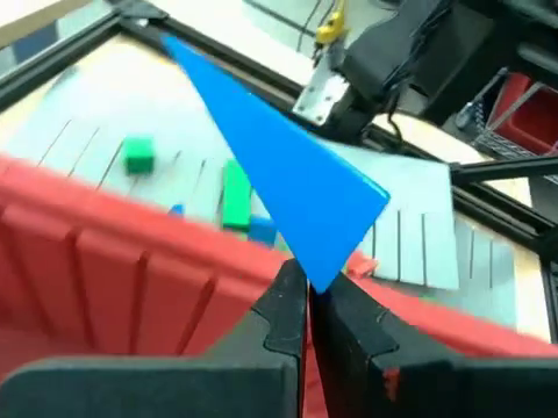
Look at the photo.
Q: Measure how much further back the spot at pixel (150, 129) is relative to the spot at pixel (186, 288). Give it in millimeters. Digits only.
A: 286
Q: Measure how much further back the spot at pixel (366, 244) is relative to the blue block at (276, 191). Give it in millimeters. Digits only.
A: 380
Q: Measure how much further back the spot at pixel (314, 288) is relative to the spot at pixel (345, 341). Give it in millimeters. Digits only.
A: 20
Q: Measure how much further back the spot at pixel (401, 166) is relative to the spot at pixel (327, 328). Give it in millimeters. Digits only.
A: 452
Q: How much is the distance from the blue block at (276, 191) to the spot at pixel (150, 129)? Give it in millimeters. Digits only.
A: 428
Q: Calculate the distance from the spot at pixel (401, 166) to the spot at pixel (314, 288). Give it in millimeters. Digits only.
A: 480
